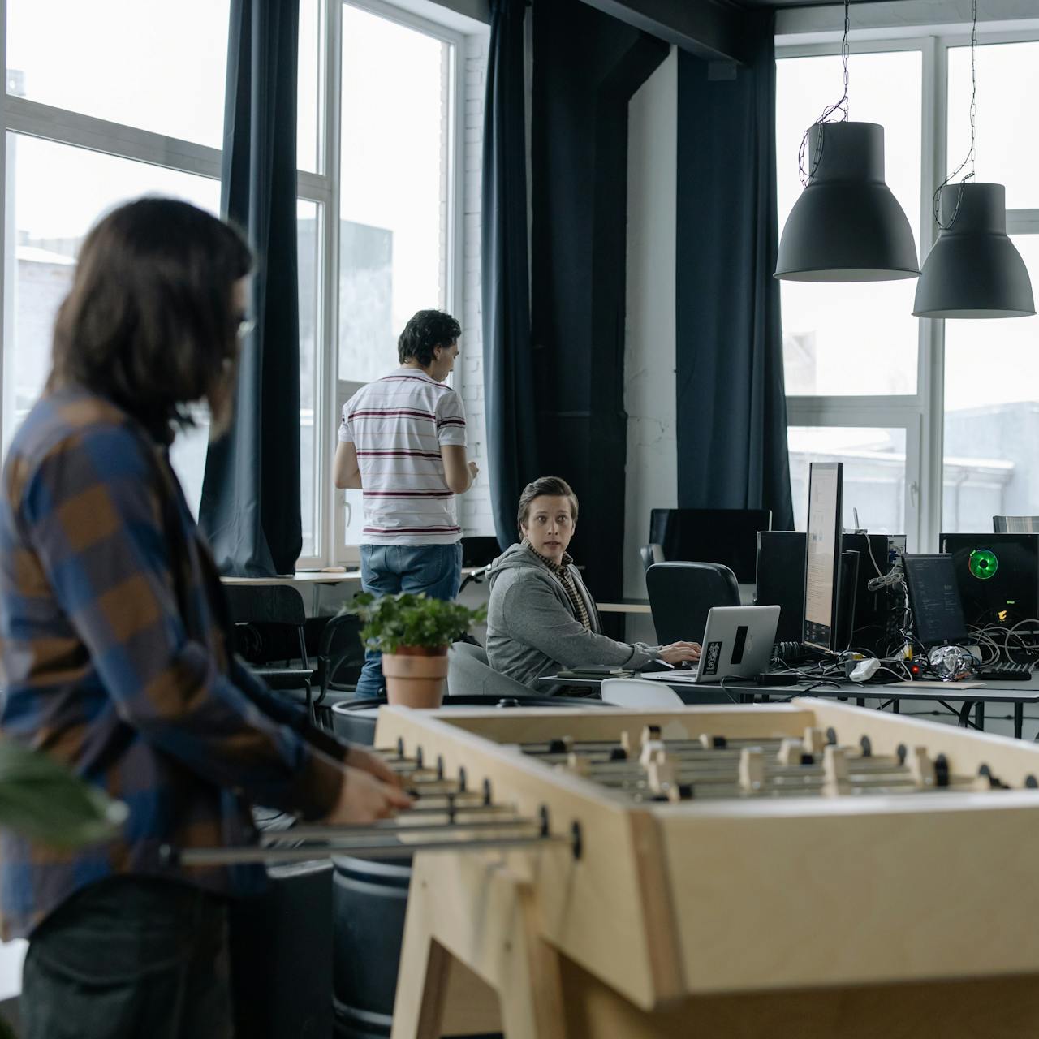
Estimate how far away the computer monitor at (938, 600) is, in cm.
449.2
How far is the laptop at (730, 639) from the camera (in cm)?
399.2
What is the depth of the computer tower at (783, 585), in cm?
448.4
